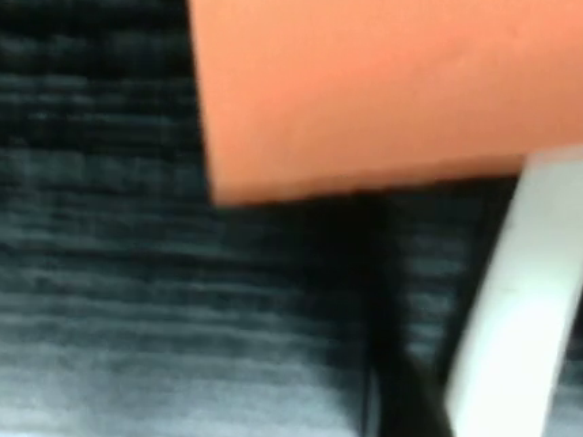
Check whether the distance from the camera to the point at (150, 133) is below 0.07 m. Answer: No
How far off is the white knife at (538, 281) from whoever took this picture? A rough figure will do. Answer: 0.12 m
How far does the camera sit from the point at (269, 307)? A rough figure will do. Answer: 0.13 m
Where along the depth axis is the point at (541, 342), counting from the camera? A rough figure will do. Answer: 0.13 m
How far is the point at (148, 251) from the white knife at (538, 281)? A rough figure will do. Answer: 0.06 m
